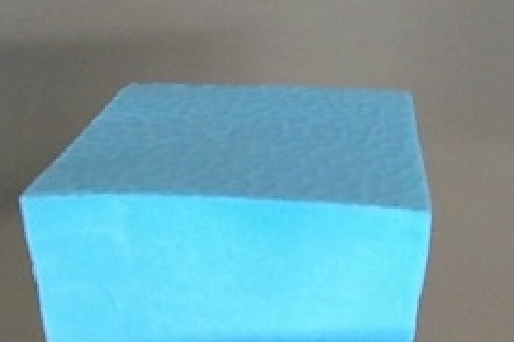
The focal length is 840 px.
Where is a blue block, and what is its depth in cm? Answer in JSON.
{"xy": [229, 237], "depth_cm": 11.5}
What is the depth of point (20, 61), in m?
0.336
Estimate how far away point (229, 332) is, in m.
0.119
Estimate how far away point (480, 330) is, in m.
0.379
